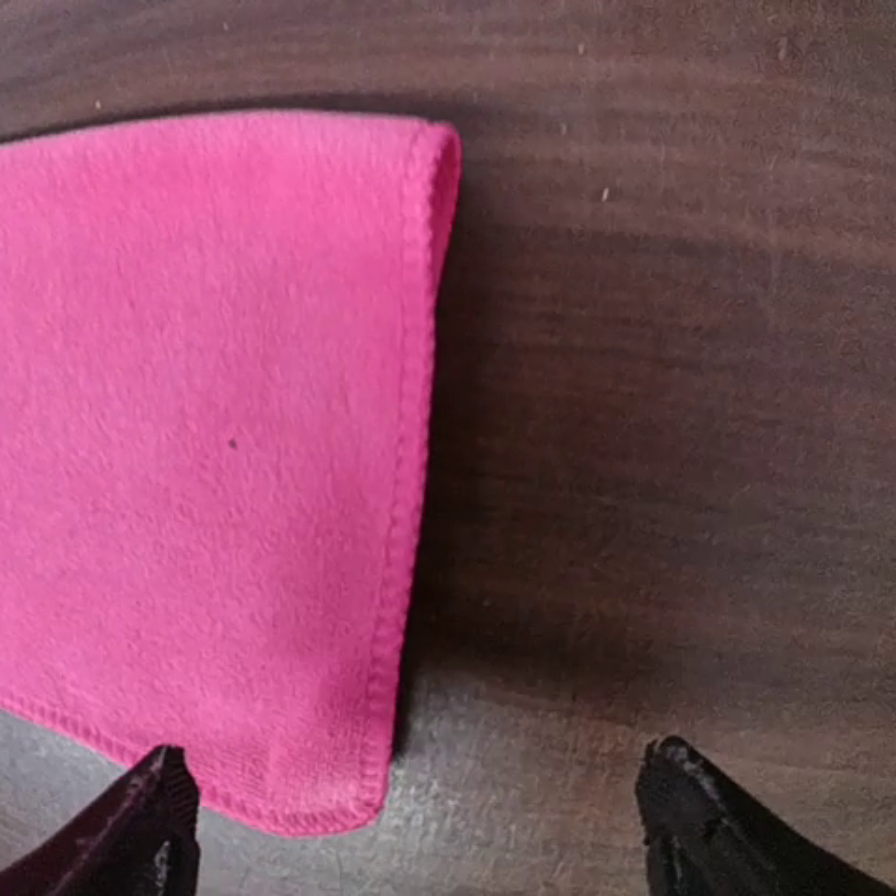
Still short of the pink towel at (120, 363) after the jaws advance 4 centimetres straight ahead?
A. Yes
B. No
A
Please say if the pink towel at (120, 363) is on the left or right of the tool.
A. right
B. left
B
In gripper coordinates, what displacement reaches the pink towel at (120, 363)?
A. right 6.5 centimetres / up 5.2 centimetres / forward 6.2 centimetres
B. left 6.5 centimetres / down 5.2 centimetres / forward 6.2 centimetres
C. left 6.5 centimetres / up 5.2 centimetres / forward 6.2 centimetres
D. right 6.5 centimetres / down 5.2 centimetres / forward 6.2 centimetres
C
